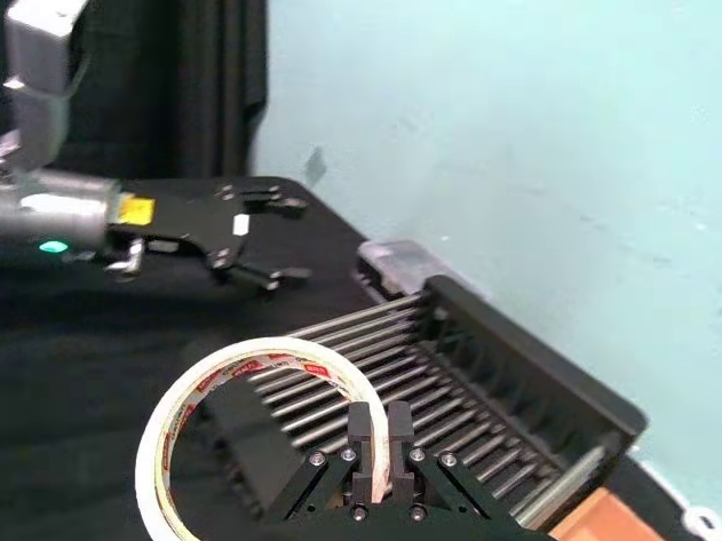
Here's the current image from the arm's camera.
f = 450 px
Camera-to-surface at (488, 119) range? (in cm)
The camera is 49.5 cm from the surface at (488, 119).

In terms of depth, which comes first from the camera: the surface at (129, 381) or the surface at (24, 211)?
The surface at (24, 211) is in front.

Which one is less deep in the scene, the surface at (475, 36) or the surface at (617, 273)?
The surface at (617, 273).

